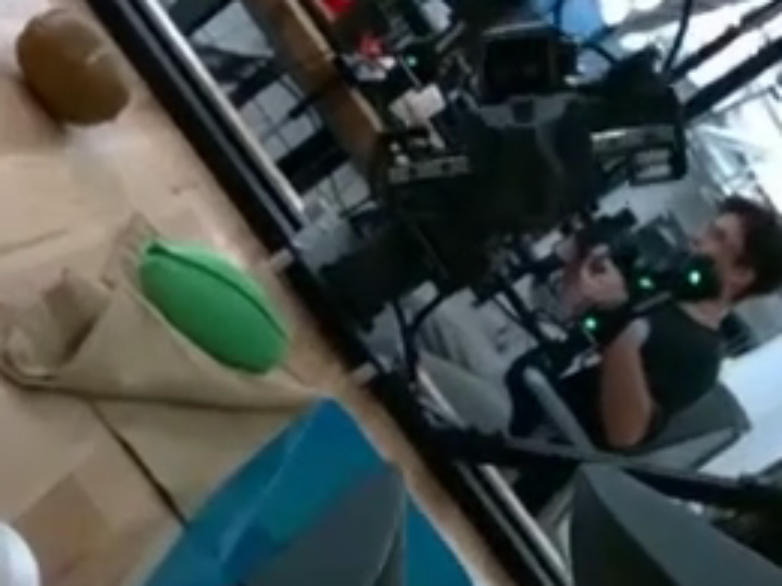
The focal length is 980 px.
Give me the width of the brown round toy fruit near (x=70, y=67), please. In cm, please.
4.7 cm, roughly.
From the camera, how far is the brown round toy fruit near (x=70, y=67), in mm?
About 522 mm.
